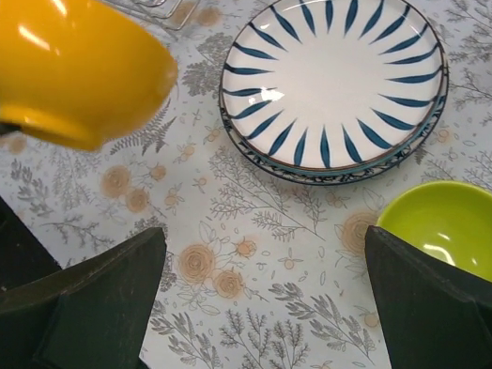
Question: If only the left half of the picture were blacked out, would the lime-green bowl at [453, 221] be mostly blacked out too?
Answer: no

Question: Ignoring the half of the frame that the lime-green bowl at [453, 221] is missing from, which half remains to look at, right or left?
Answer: right

